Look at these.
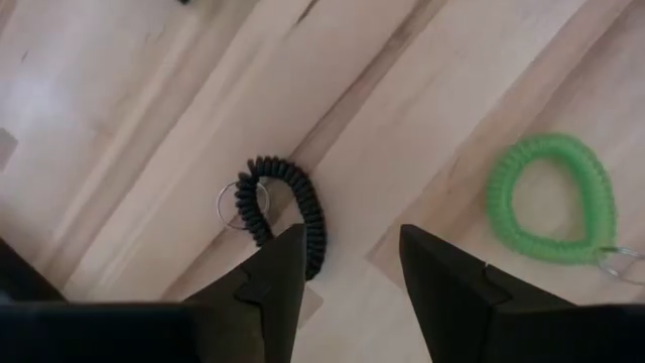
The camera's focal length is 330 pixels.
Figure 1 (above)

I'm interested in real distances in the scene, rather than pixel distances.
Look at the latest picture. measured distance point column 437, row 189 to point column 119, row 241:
6.4in
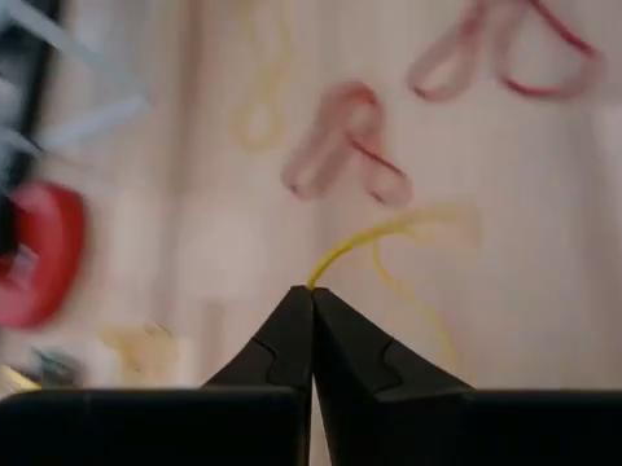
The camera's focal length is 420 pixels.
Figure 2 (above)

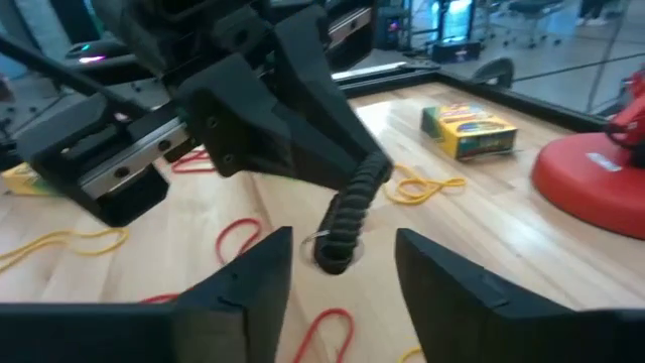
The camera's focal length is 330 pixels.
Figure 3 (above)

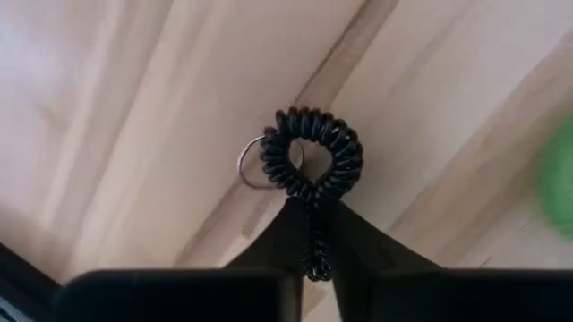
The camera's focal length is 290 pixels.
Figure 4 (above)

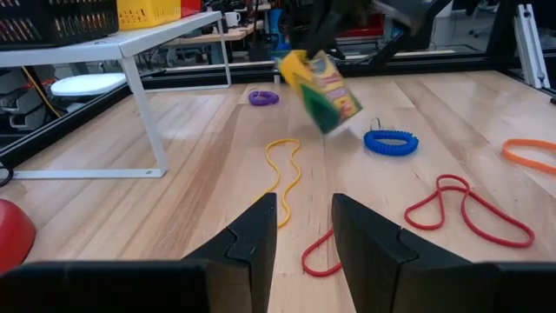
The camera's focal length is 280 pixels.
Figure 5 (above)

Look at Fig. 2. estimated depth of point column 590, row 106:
7.9in
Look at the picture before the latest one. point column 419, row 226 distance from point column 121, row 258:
5.4in
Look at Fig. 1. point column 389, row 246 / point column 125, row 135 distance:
5.7in
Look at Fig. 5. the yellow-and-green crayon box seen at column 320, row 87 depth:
12.5in
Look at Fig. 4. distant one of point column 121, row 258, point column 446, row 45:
Point column 121, row 258
